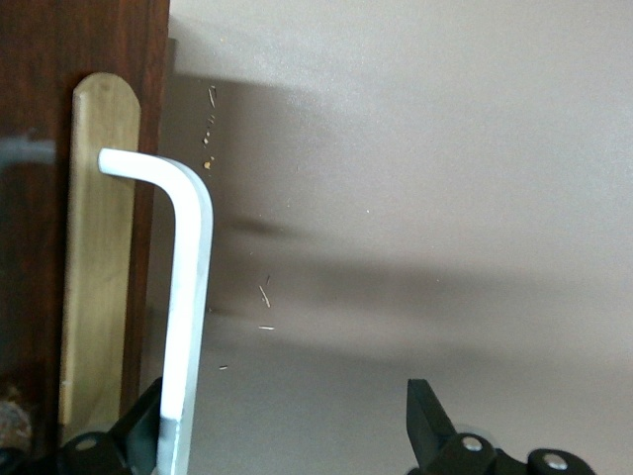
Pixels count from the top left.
Operator: how about the white handle at pixel (187, 298), up or down from the gripper's centerline in the gripper cam?
Robot: up
Operator: What's the lateral misalignment of the white handle at pixel (187, 298) relative to the jaws in cm? Number only. Positive means right.
Robot: -3.0
